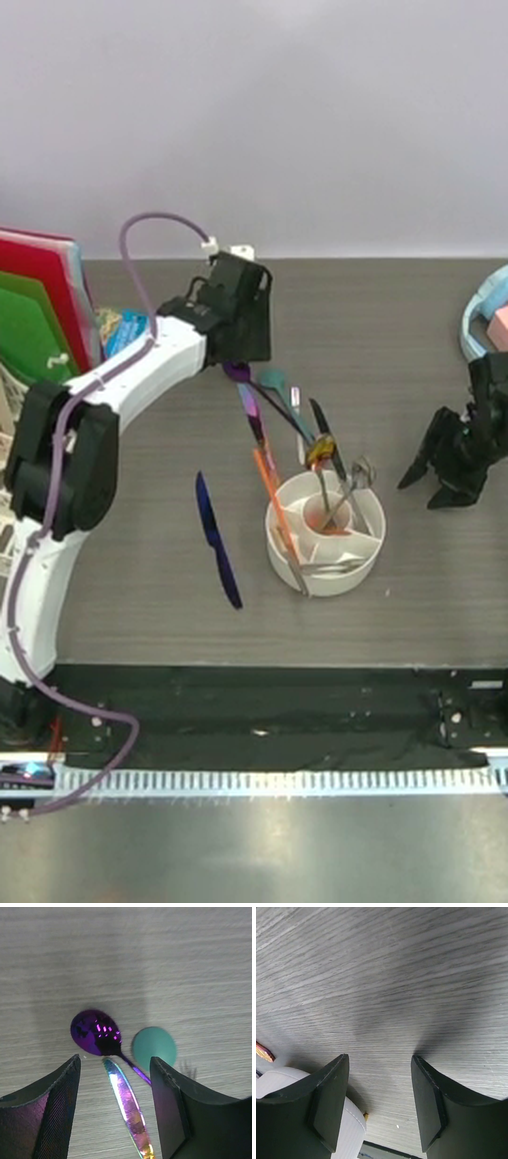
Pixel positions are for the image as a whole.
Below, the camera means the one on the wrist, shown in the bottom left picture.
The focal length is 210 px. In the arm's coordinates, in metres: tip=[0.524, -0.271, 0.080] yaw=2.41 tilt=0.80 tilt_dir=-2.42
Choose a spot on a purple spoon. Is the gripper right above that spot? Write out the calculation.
Purple spoon: at (95, 1032)
Spot straight below the gripper: (111, 1049)
Gap right in the picture ≈ -0.015 m
Gap up in the picture ≈ 0.016 m
Picture right, in the arm's axes = (cos(yaw), sin(yaw)) = (cos(2.41), sin(2.41)) = (-0.744, 0.668)
Picture up, in the arm's axes = (-sin(yaw), cos(yaw)) = (-0.668, -0.744)
Move = gap right × picture right + gap up × picture up = -0.015 × (-0.744, 0.668) + 0.016 × (-0.668, -0.744) = (0.000, -0.022) m
New position = tip + move = (0.524, -0.271) + (0.000, -0.022) = (0.524, -0.293) m
Length of the move = √(0.000² + (-0.022)²) = 0.022 m
Lined up (within 0.02 m)? 0.022 ≥ 0.02, so no
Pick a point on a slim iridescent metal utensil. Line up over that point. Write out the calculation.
Slim iridescent metal utensil: at (129, 1103)
Spot straight below the gripper: (111, 1049)
Gap right in the picture ≈ 0.019 m
Gap up in the picture ≈ -0.058 m
Picture right, in the arm's axes = (cos(yaw), sin(yaw)) = (cos(2.41), sin(2.41)) = (-0.744, 0.668)
Picture up, in the arm's axes = (-sin(yaw), cos(yaw)) = (-0.668, -0.744)
Move = gap right × picture right + gap up × picture up = 0.019 × (-0.744, 0.668) + (-0.058) × (-0.668, -0.744) = (0.025, 0.056) m
New position = tip + move = (0.524, -0.271) + (0.025, 0.056) = (0.549, -0.215) m
Length of the move = √(0.025² + 0.056²) = 0.061 m
Already lined up (within 0.02 m)? 0.061 ≥ 0.02, so no
